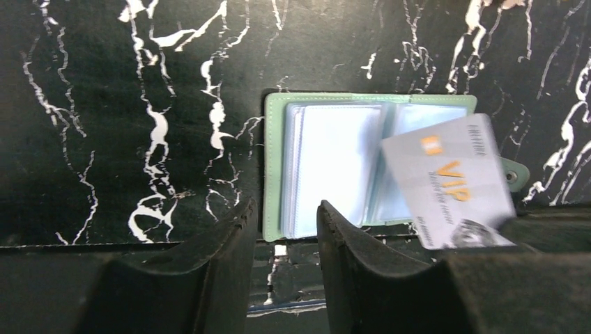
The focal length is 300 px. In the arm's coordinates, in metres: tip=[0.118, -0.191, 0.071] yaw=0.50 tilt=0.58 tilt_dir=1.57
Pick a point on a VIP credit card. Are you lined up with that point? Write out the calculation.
VIP credit card: pixel (442, 156)
Spot straight below the gripper: (260, 166)
Offset right in the picture: about 0.091 m
Offset up in the picture: about 0.018 m
Picture right, in the arm's axes = (cos(yaw), sin(yaw)) = (cos(0.50), sin(0.50)) = (0.878, 0.479)
Picture up, in the arm's axes = (-sin(yaw), cos(yaw)) = (-0.479, 0.878)
Move = offset right * picture right + offset up * picture up = 0.091 * (0.878, 0.479) + 0.018 * (-0.479, 0.878) = (0.071, 0.059) m
New position = tip + move = (0.118, -0.191) + (0.071, 0.059) = (0.189, -0.132) m
Distance to move = sqrt(0.071^2 + 0.059^2) = 0.092 m
Lined up (within 0.02 m)? 0.092 >= 0.02, so no
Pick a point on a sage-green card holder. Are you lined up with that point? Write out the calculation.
Sage-green card holder: pixel (277, 100)
Spot straight below the gripper: (260, 166)
Offset right in the picture: about 0.011 m
Offset up in the picture: about 0.043 m
Picture right, in the arm's axes = (cos(yaw), sin(yaw)) = (cos(0.50), sin(0.50)) = (0.878, 0.479)
Picture up, in the arm's axes = (-sin(yaw), cos(yaw)) = (-0.479, 0.878)
Move = offset right * picture right + offset up * picture up = 0.011 * (0.878, 0.479) + 0.043 * (-0.479, 0.878) = (-0.011, 0.043) m
New position = tip + move = (0.118, -0.191) + (-0.011, 0.043) = (0.107, -0.148) m
Distance to move = sqrt((-0.011)^2 + 0.043^2) = 0.044 m
Lined up (within 0.02 m)? 0.044 >= 0.02, so no
